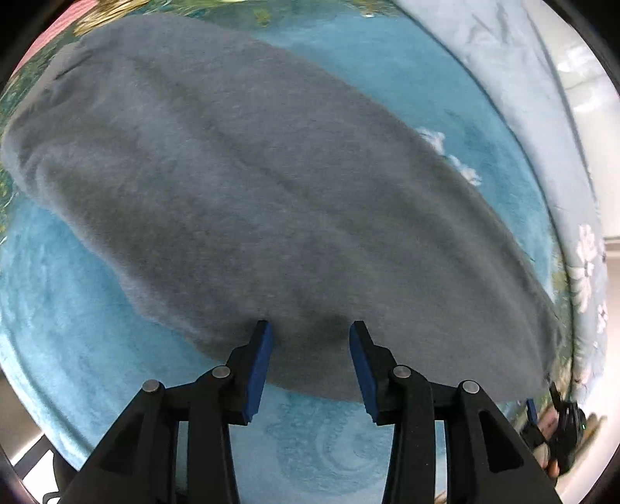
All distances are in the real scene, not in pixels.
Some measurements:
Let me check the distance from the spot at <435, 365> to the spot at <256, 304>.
5.3 in.
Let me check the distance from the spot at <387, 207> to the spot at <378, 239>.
0.9 in.
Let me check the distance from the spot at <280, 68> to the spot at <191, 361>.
8.6 in.
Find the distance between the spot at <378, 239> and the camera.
5.6 in.
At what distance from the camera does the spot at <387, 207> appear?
5.7 in.
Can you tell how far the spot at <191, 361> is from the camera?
4.9 in.
